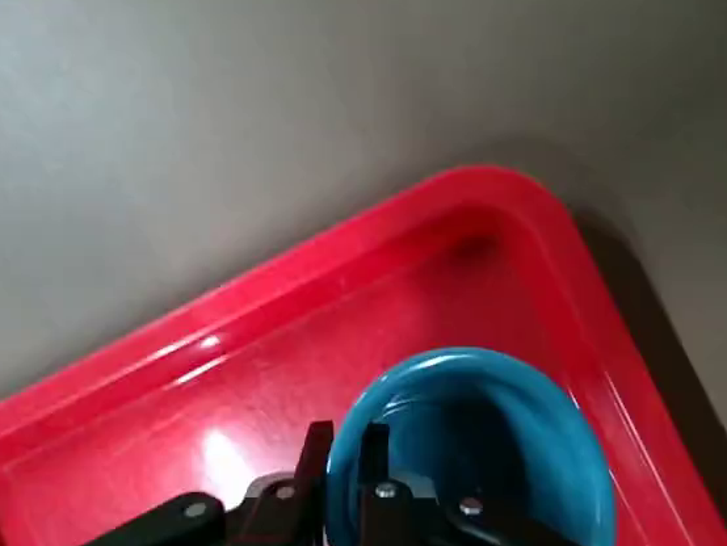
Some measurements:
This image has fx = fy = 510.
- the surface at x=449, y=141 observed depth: 0.212 meters
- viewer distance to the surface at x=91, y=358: 0.212 meters
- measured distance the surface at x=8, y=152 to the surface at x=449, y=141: 0.211 meters
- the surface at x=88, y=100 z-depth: 0.240 meters
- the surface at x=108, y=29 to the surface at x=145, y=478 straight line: 0.211 meters
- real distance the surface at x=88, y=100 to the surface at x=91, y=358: 0.121 meters
